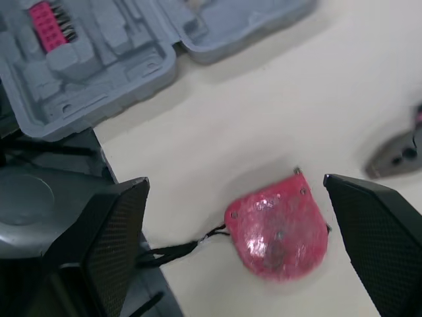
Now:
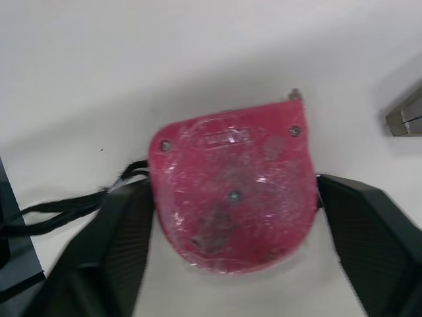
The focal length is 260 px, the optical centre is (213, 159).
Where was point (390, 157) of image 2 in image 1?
hidden
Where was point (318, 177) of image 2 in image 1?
on the gripper
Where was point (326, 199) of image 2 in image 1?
on the gripper
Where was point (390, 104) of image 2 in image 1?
[364, 159]
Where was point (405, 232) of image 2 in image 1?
on the gripper
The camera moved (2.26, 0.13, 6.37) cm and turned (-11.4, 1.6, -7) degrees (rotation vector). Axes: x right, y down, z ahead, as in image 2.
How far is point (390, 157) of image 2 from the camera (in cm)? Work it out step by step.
In image 1: hidden, so can't triangulate
Depth ≈ 10.6 cm
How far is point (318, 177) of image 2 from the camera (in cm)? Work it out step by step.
In image 1: it moves with the camera, so can't triangulate
Depth ≈ 9.7 cm
